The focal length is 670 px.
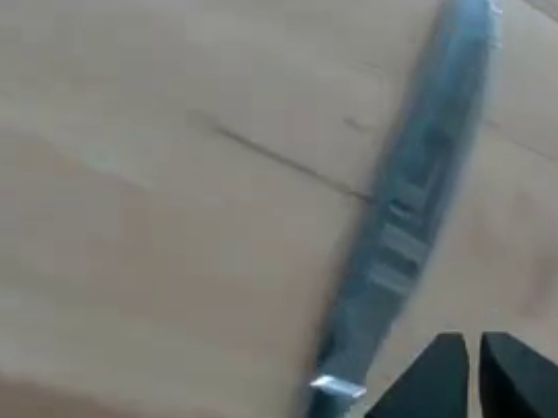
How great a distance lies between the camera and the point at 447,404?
0.239ft

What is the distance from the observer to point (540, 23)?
17.5cm

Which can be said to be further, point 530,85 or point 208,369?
point 530,85

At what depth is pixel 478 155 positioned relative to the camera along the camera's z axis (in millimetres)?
166

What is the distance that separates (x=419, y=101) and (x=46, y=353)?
0.325 ft

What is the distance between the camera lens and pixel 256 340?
14.9 cm

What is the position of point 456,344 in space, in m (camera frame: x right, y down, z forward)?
(0.026, 0.020, 0.093)

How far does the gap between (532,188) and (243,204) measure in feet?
0.249

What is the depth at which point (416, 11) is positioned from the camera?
16.7 cm

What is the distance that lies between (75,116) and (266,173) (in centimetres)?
4.0

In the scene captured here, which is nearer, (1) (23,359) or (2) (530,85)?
(1) (23,359)

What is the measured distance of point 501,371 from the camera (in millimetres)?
82

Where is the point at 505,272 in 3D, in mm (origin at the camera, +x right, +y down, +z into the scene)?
(58, 16, 164)

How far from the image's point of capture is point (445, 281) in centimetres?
16.0

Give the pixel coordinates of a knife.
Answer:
(400, 231)

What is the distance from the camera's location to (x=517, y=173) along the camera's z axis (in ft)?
0.552
